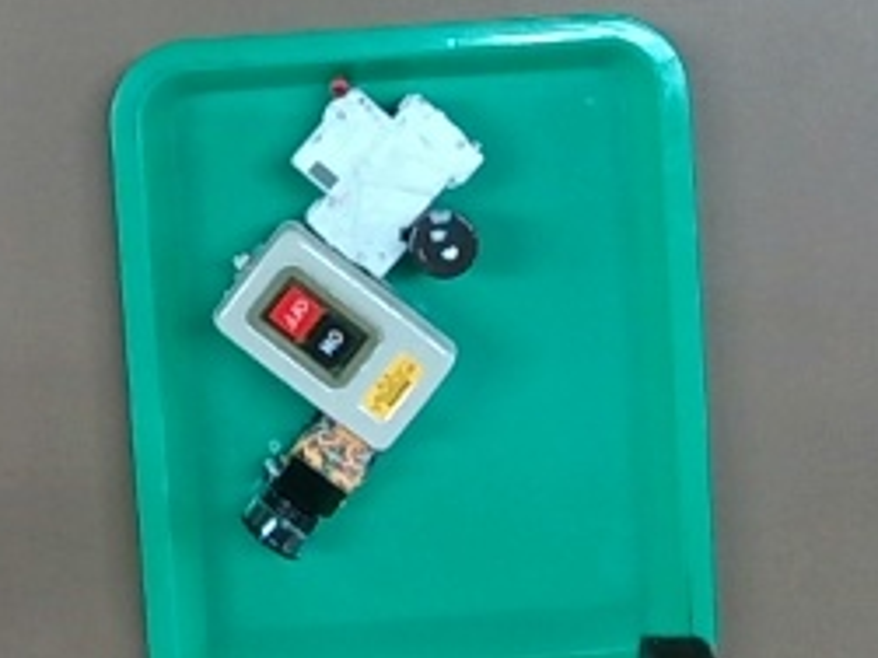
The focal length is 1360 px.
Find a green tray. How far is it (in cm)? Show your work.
Pixel: (533, 533)
Edge pixels: (132, 401), (701, 365)
Span in the image = sqrt((701 - 132)^2 + (401 - 365)^2) = 570 px
Real span ≈ 26.2 cm
Distance from the camera = focal length * real span / span in the image = 1360 * 26.2 / 570 = 62.5 cm
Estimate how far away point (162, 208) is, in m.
0.625
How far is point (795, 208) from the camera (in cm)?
64.8
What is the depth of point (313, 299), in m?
0.595
